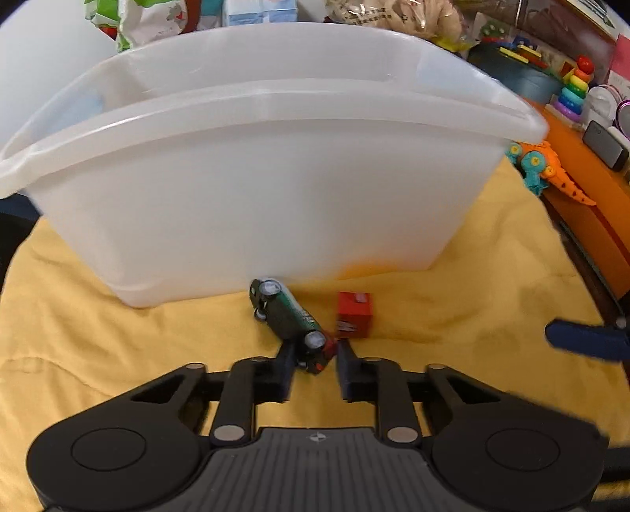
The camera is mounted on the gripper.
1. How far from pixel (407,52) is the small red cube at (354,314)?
0.22 m
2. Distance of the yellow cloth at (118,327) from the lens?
0.17 m
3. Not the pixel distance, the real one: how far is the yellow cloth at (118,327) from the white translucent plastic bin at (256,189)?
0.14 m
